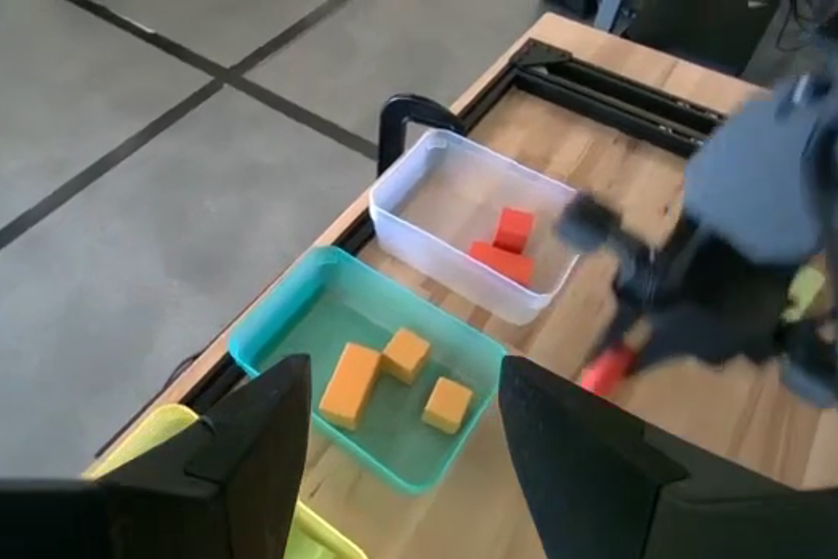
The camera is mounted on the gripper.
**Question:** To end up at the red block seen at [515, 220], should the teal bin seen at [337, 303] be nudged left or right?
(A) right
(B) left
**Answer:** A

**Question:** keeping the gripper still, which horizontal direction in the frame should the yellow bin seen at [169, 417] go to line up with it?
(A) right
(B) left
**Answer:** A

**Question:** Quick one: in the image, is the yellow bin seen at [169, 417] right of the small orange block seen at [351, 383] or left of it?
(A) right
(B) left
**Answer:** B

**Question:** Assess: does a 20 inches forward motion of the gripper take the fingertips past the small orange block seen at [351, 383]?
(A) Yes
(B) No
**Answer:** A

